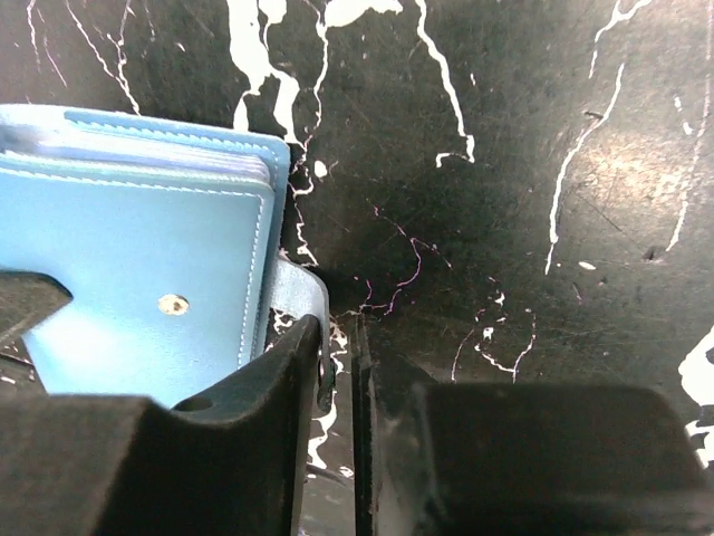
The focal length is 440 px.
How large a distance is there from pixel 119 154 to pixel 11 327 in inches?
2.51

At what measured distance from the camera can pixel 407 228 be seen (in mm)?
130

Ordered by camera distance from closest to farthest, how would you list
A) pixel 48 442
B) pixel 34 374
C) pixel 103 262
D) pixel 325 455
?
pixel 48 442, pixel 103 262, pixel 325 455, pixel 34 374

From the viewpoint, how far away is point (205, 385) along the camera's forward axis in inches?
6.36

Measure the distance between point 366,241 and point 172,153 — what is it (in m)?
0.060

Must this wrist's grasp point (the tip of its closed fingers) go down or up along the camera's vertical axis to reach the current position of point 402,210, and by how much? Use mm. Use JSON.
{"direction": "up", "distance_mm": 35}

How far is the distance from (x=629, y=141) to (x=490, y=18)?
4.3 cm

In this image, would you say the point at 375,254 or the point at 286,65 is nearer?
the point at 286,65

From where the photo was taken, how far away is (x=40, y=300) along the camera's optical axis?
0.410 ft

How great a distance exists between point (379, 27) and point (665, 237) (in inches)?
3.47

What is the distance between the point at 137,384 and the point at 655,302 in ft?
0.557

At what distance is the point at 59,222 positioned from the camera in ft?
0.363

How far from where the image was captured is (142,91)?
13.2 centimetres

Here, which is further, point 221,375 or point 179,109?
point 221,375

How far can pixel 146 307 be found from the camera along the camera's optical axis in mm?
135

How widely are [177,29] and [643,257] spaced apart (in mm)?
139

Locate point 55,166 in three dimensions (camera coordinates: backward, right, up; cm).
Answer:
(-10.0, -7.0, 2.4)

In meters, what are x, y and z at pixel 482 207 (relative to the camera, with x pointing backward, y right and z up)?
(-0.120, 0.034, 0.018)

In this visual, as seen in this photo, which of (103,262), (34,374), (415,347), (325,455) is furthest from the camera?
(34,374)

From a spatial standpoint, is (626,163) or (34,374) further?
(34,374)

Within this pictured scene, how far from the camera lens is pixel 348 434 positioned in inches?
7.39

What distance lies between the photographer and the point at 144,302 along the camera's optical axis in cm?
13.3

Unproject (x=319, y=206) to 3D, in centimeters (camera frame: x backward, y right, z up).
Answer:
(-13.4, -1.2, 2.0)

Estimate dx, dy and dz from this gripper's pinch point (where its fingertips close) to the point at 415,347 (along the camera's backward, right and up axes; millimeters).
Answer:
(-2, 28, -9)

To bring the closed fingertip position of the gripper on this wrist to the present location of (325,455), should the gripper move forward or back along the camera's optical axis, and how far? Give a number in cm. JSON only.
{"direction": "forward", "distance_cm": 5.0}

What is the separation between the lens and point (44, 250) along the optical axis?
117mm

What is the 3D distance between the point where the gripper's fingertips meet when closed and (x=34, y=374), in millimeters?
206
